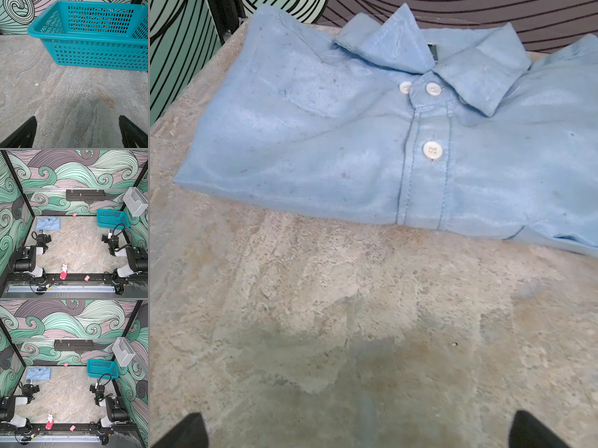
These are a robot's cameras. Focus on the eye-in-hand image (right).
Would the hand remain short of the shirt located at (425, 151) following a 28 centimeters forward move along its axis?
nope

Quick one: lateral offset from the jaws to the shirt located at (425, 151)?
4.3 centimeters right

